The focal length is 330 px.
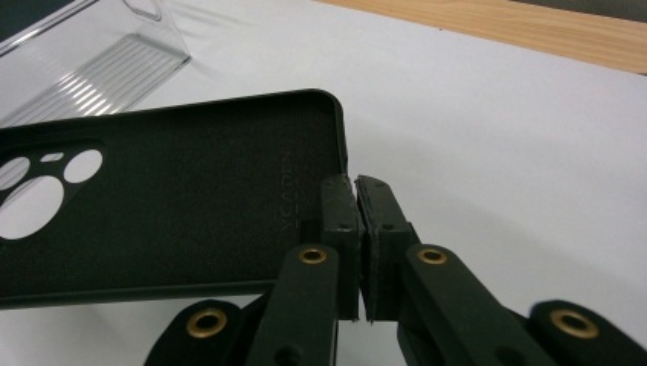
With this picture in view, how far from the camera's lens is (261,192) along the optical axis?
0.323 feet

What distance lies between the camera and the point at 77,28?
0.942ft

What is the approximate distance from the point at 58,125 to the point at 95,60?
0.733 feet

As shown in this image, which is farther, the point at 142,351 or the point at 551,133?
the point at 551,133

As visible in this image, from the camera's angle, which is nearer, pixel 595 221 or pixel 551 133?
pixel 595 221

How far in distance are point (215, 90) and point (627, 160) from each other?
10.34 inches

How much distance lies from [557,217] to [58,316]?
0.26m

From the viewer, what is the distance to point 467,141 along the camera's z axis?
194 mm

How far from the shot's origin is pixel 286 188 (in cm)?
9.8

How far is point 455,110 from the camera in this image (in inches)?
8.21

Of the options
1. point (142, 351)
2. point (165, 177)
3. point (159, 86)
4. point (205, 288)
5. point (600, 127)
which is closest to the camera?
point (205, 288)

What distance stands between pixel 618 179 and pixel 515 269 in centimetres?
7.7

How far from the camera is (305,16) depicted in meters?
0.30

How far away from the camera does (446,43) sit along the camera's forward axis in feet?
0.81

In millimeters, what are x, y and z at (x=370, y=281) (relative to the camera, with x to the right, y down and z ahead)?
(11, 24, 80)

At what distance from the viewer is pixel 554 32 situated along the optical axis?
0.867 ft

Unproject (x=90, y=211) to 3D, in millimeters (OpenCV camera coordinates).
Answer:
(-74, 9, 106)

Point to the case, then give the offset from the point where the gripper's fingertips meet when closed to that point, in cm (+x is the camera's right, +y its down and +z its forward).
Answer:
[174, 189], offset (-5.6, -0.4, -0.8)
